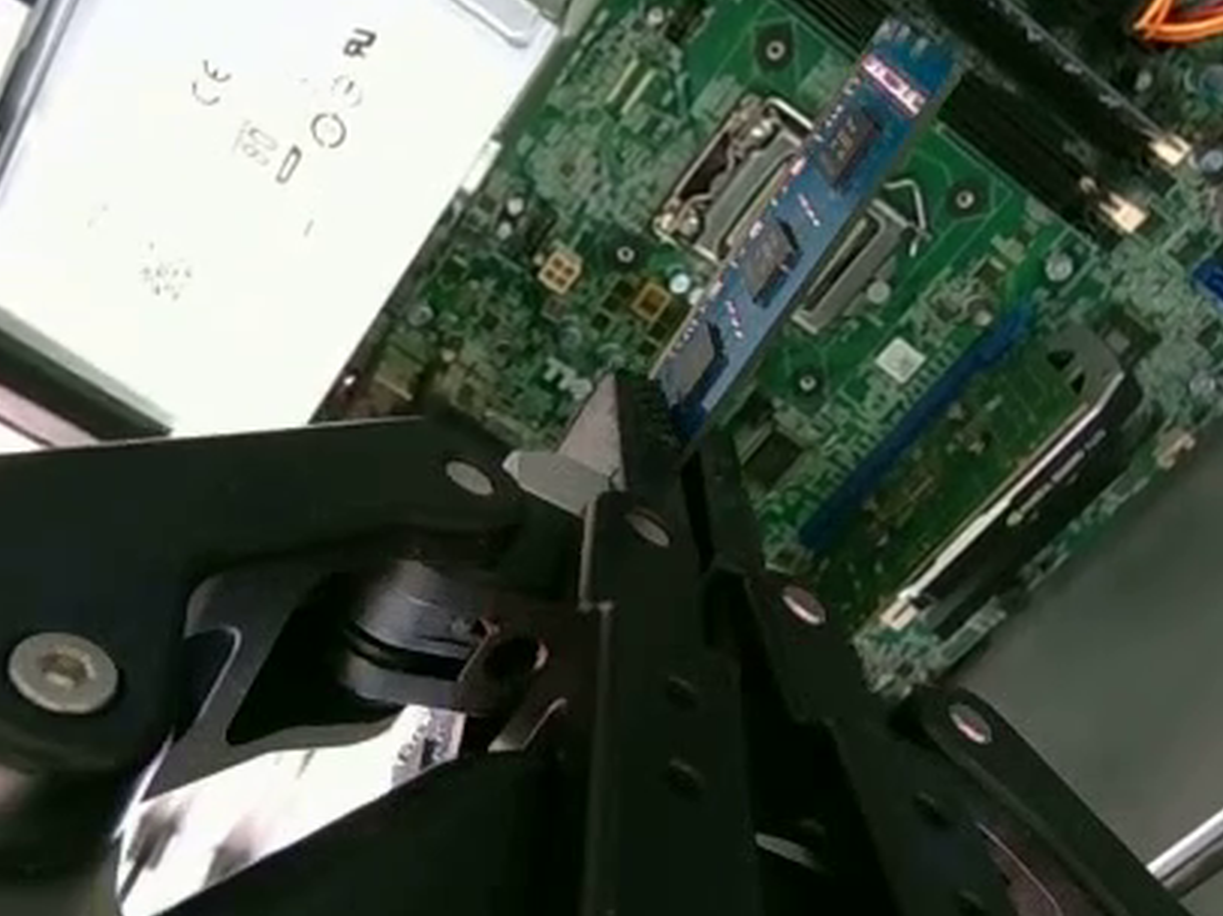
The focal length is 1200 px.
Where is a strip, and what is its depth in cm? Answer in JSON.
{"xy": [799, 233], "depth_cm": 14.7}
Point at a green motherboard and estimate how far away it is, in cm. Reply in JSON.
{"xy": [935, 278], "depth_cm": 37.9}
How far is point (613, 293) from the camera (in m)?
0.386
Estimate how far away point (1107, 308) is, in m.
0.380
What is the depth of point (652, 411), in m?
0.156
